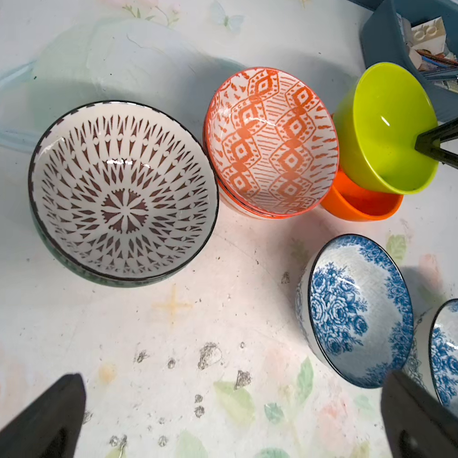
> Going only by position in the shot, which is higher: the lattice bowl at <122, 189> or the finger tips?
the lattice bowl at <122, 189>
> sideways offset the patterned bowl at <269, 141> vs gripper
right 3.7 centimetres
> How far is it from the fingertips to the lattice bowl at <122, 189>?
17.5 centimetres
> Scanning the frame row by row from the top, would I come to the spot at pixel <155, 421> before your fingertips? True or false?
false
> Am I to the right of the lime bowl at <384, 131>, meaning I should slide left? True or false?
false
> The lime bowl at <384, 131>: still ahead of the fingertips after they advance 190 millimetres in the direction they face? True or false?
true
